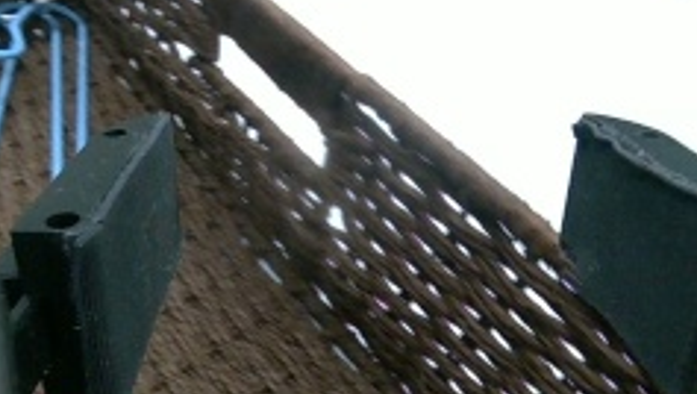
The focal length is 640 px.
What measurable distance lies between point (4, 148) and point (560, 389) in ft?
0.880

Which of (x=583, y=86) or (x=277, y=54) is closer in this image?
(x=277, y=54)

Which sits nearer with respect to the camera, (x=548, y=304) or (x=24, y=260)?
(x=24, y=260)

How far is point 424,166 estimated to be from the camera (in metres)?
0.203

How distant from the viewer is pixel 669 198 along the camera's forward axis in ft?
0.289

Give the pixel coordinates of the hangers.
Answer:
[1,101]

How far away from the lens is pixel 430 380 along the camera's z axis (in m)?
0.230

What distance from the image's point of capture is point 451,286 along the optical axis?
0.681ft

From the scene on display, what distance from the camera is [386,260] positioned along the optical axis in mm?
227

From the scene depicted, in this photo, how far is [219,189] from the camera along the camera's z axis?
0.308 metres

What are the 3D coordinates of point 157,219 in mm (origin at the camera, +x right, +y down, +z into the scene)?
(-30, 4, 100)

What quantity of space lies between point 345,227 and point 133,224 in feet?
0.502

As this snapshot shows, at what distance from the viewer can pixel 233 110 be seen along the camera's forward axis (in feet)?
0.913

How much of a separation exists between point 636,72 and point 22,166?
1.380 feet

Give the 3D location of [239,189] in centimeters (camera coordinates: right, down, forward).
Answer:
(-5.0, -0.3, 29.1)

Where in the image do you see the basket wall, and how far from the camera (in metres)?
[401,260], 0.222 metres

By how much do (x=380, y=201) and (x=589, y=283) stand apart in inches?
4.75

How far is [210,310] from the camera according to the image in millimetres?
265

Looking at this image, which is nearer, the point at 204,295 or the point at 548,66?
the point at 204,295
